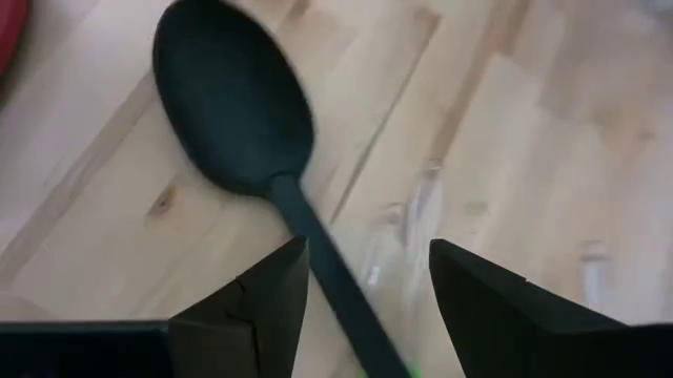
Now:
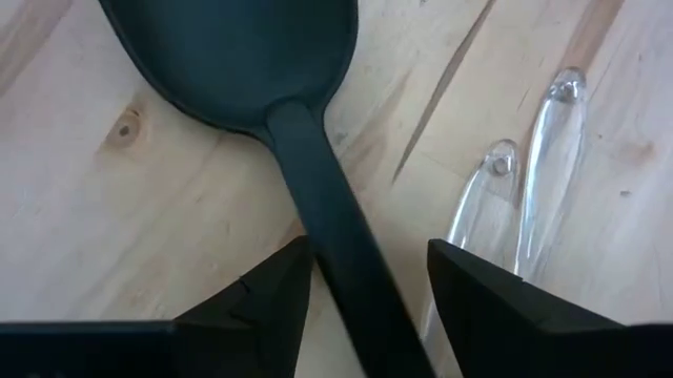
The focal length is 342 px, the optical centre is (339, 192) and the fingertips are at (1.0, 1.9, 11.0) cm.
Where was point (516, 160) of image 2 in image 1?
[402, 214]
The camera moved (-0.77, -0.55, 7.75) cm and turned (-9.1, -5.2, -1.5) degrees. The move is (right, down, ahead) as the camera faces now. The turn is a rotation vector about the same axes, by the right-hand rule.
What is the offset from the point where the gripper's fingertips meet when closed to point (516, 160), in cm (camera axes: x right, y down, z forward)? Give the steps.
Same point in image 1: (402, 214)
Lens distortion: small
Without the rotation = (402, 214) rotated by (9.1, 5.2, 1.5) degrees = (435, 162)
Parallax in x = 435 − 516 = -81 px
Pixels from centre = 435 − 339 = 96 px
Depth = (focal length × move right − pixels from centre × move ahead) ÷ parallax = (342 × (-0.77) − 96 × 7.75) ÷ (-81) = (-263.34 − 744) ÷ (-81) = -1007.34 ÷ (-81) = 12.4 cm
Right of the camera = (x − centre x) × depth ÷ focal length = (516 − 339) × 12.4 ÷ 342 = 6.4 cm
Down from the camera = (y − centre y) × depth ÷ focal length = (160 − 192) × 12.4 ÷ 342 = -1.2 cm
From the fingertips = (right, down, depth) − fingertips = (6.4, -1.2, 12.4) − (1.0, 1.9, 11.0) = (5.4, -3.1, 1.4) cm
Would closing now pinch that exact spot? no
